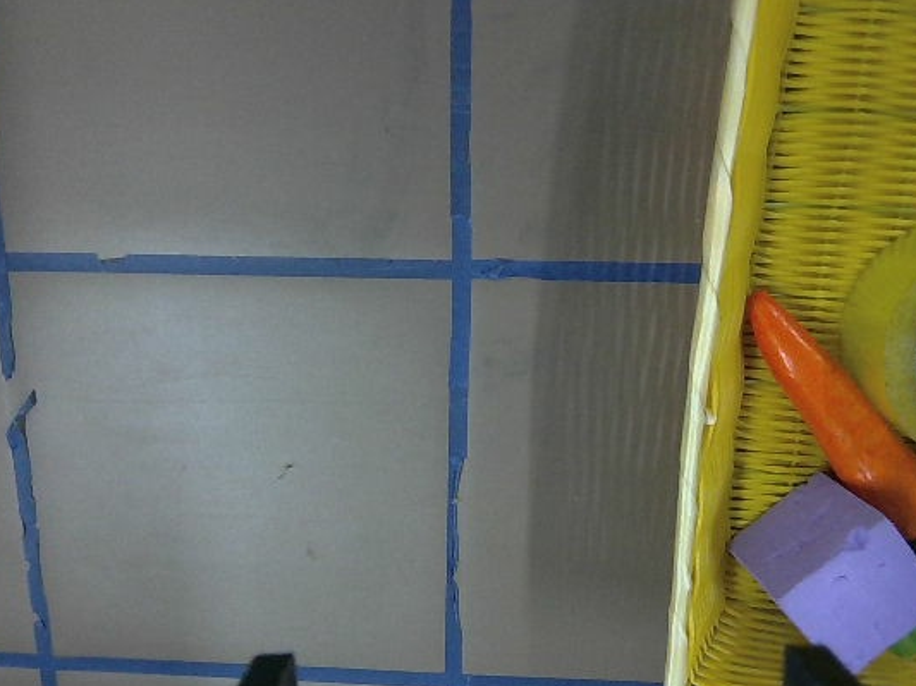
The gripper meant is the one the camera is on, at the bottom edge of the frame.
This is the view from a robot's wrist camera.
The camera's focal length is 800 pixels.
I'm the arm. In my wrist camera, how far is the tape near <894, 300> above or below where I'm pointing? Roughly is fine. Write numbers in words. Seven centimetres up
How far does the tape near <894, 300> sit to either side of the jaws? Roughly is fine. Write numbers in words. Seventeen centimetres to the right
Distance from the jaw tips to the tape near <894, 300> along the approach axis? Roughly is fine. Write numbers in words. Twenty centimetres
